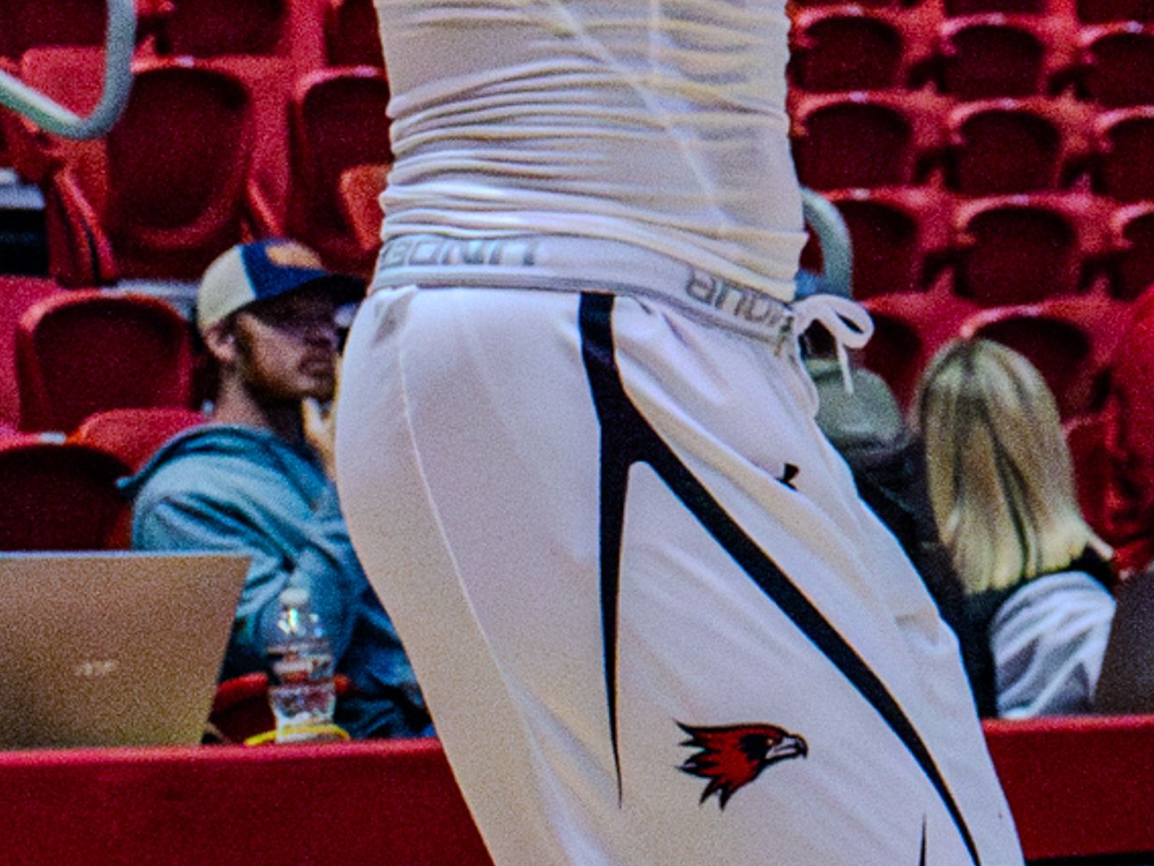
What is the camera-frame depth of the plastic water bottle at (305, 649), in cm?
502.0
